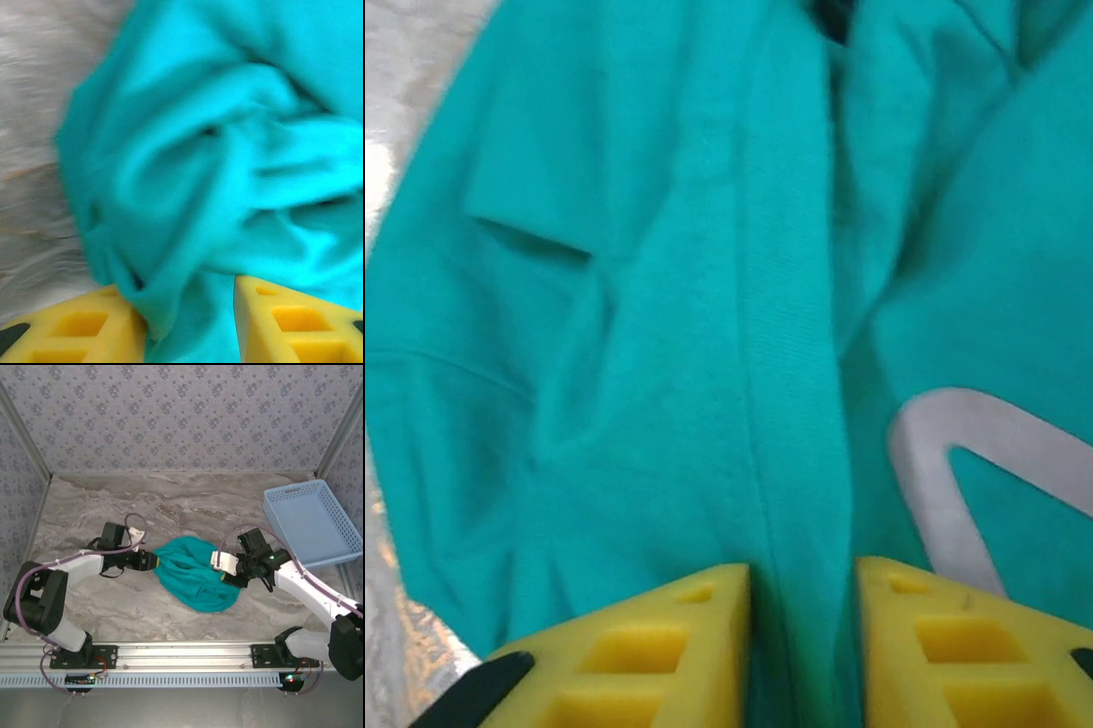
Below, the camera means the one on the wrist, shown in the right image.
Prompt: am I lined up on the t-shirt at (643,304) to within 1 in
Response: no

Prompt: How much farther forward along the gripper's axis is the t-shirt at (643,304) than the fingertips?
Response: about 1 in

